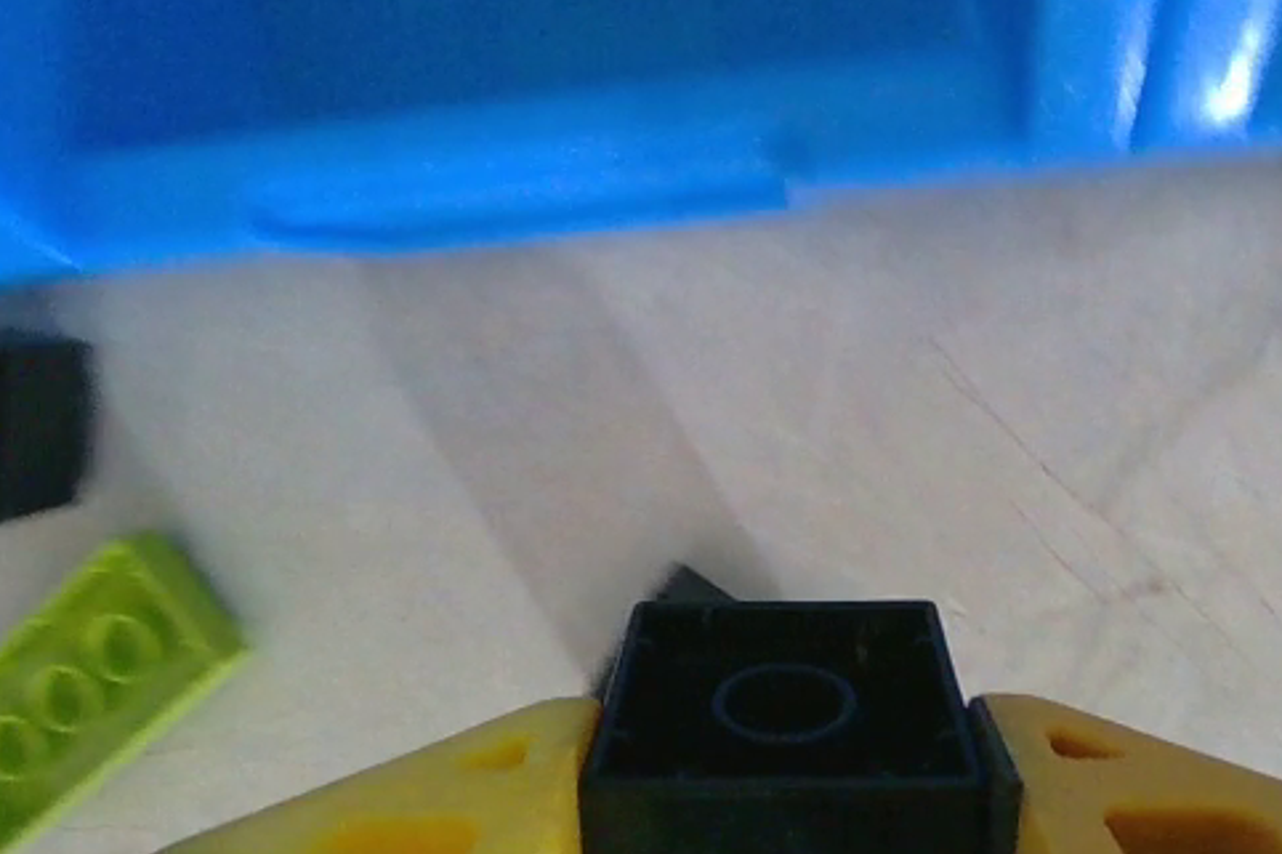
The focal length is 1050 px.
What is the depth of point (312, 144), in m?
0.137
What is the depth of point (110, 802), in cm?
21.0
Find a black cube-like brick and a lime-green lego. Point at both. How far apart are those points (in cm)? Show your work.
Black cube-like brick: pixel (14, 392), depth ≈ 18.3 cm
Lime-green lego: pixel (136, 637), depth ≈ 19.5 cm
Gap in the image plane ≈ 4.9 cm
Depth gap = 19.5 - 18.3 = 1.2 cm
Straight-line distance = √(gap in the image plane² + depth gap²) = √(4.9² + 1.2²) = 5.0 cm
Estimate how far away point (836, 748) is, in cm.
8.4
